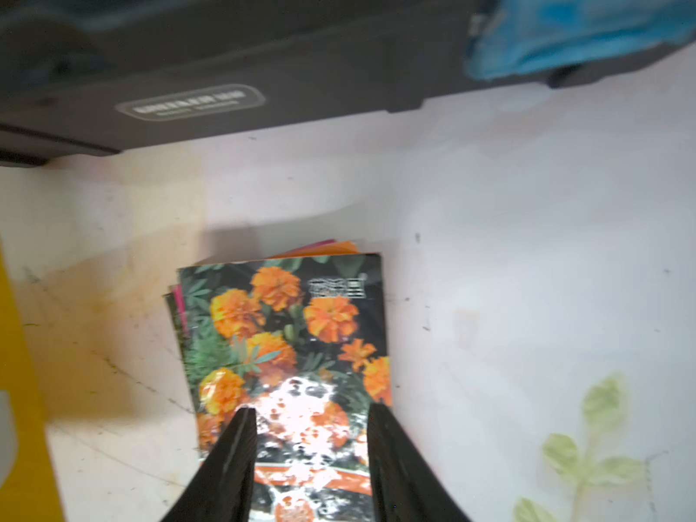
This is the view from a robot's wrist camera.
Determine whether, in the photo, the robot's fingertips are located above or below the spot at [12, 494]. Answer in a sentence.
The robot's fingertips appear above the spot at [12, 494] in the photo.
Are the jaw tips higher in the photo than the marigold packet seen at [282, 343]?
No.
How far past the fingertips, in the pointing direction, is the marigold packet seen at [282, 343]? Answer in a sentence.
The forward distance from the fingertips along the gripper's axis to the marigold packet seen at [282, 343] is 0.05 m.
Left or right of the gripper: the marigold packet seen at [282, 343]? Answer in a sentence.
Relative to my fingers, the marigold packet seen at [282, 343] is on my left.
